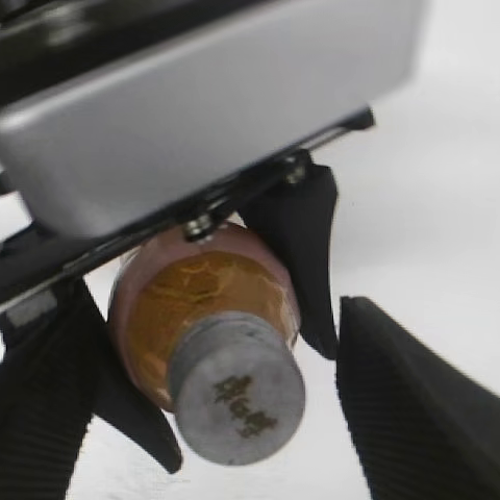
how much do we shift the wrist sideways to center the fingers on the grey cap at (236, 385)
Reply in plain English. The TCP must translate sideways to align with the grey cap at (236, 385), by 0.003m to the right.
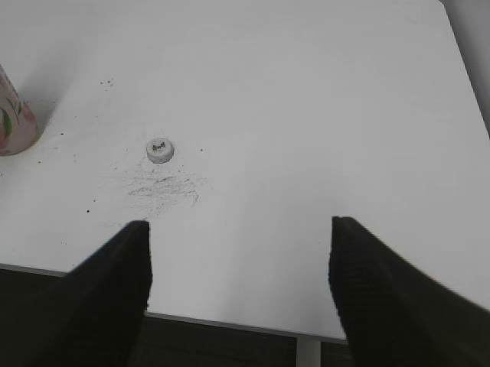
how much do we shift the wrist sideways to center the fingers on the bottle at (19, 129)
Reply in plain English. The TCP must translate sideways to align with the bottle at (19, 129), by 0.242m to the left.
